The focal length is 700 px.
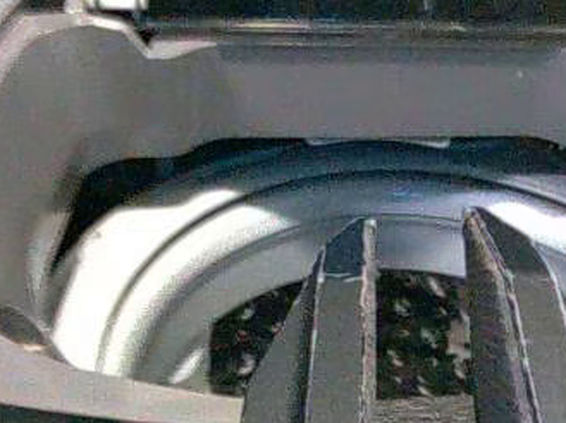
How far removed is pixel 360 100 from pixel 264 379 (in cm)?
38.0

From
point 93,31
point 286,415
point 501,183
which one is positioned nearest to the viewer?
point 286,415

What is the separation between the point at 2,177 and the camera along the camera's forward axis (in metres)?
0.331

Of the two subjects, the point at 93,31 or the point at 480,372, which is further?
the point at 93,31

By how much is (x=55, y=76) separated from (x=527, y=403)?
35.3cm

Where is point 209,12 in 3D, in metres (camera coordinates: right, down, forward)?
(-0.044, -0.119, 0.414)

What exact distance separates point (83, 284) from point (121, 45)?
0.139m

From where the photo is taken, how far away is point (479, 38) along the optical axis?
42.4cm

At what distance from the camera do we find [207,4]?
16.13 inches

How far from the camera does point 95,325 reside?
1.324 ft

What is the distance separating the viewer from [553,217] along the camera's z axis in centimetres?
49.2

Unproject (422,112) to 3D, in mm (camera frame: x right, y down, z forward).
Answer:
(92, -65, 454)

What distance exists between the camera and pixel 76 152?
0.403 meters

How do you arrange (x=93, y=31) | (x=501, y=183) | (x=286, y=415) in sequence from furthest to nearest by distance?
(x=501, y=183), (x=93, y=31), (x=286, y=415)

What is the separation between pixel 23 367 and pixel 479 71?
1.106 ft

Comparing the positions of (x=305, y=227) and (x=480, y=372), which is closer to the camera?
(x=480, y=372)

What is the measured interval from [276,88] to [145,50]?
8.3 centimetres

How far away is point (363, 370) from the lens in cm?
7.8

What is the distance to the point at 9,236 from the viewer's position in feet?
1.078

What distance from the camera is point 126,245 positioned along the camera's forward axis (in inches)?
17.58

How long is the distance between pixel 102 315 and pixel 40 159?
0.096 metres

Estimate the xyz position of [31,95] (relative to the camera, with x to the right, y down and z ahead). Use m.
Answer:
(-0.129, -0.060, 0.366)
